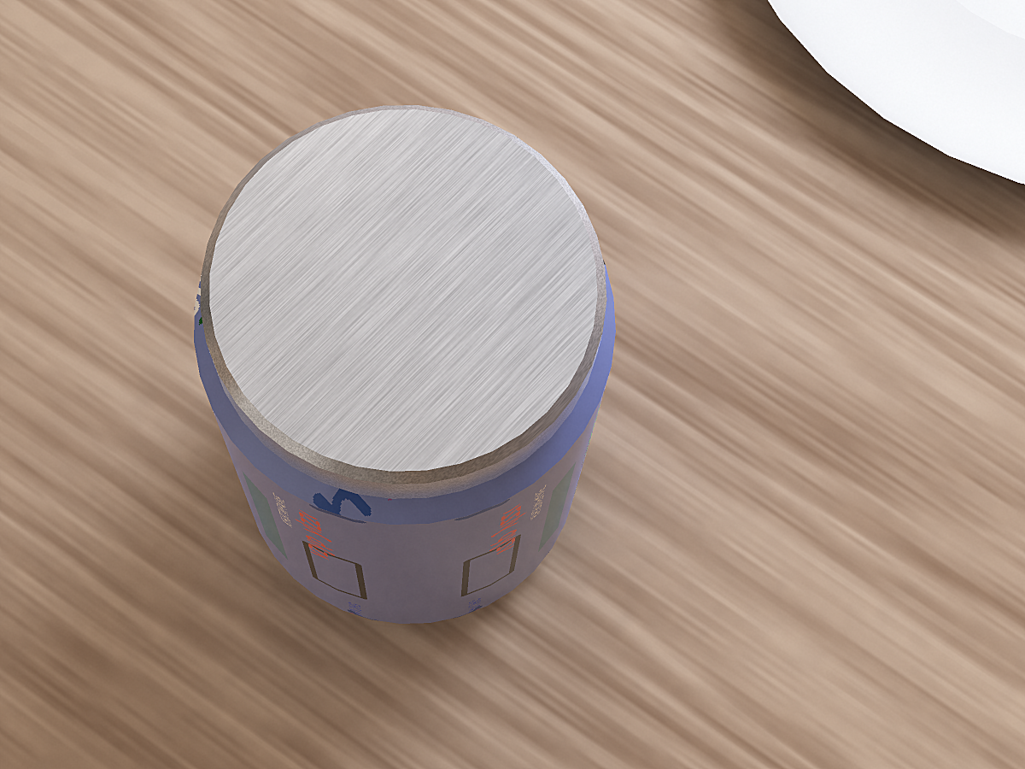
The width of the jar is 0.083 metres.
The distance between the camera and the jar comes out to 0.353 metres.
